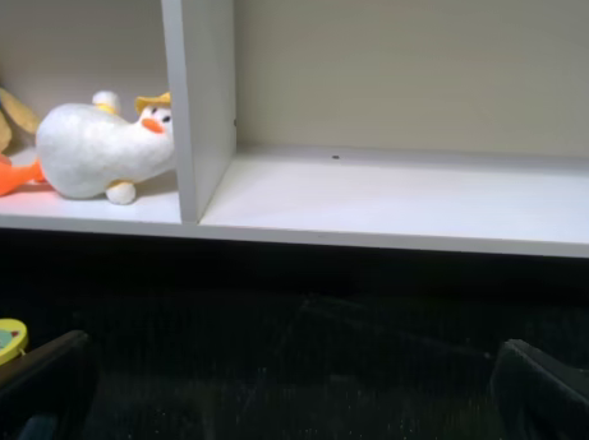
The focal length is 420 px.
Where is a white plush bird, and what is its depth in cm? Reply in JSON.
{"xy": [100, 152], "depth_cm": 31.4}
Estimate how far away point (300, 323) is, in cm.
34.8
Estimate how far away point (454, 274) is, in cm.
40.5
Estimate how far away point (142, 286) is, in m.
0.389
